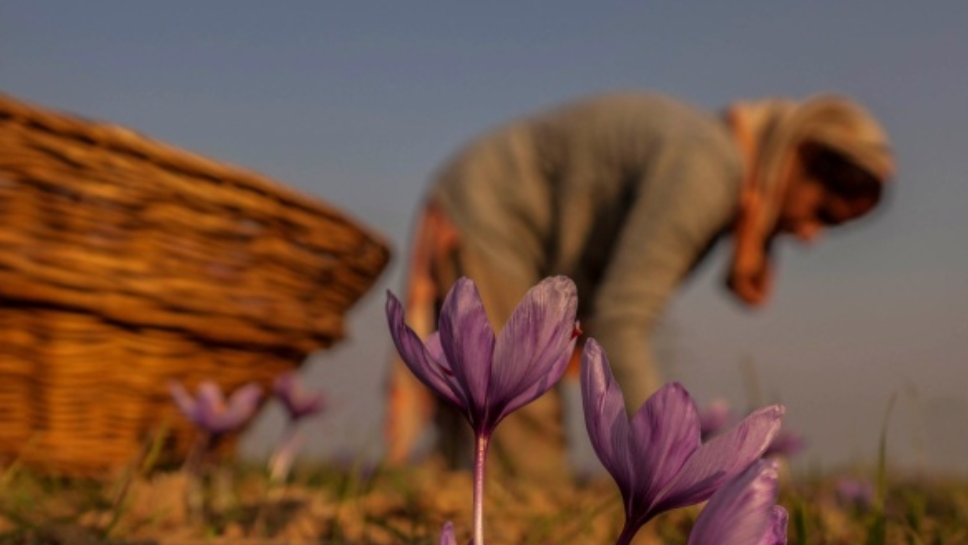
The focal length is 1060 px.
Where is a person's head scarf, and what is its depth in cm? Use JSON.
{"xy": [781, 150], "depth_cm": 147.5}
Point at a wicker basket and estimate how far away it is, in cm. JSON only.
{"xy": [65, 268], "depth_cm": 78.6}
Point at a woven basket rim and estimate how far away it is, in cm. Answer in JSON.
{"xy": [70, 130], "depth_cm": 75.2}
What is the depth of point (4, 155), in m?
0.759
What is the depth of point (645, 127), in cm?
144.7
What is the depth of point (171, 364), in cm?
87.4
